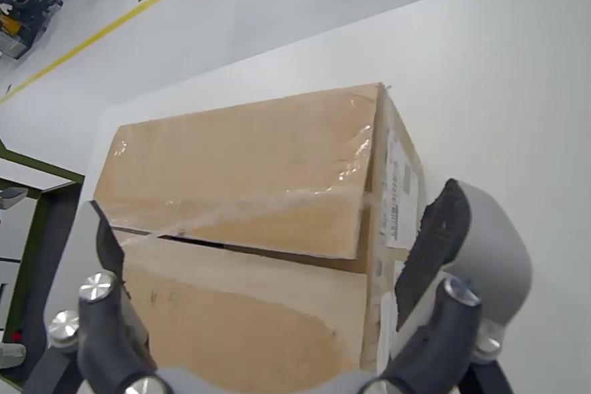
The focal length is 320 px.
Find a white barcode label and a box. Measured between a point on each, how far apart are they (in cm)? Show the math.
White barcode label: at (403, 185), depth ≈ 24.9 cm
Box: at (310, 180), depth ≈ 21.6 cm
Difference across the image ≈ 7.7 cm
Depth difference = 24.9 − 21.6 = 3.3 cm
Distance = √(difference across the image² + depth difference²) = √(7.7² + 3.3²) = 8.4 cm
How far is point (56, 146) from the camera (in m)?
2.245
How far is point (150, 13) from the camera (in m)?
2.119
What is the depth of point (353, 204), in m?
0.195
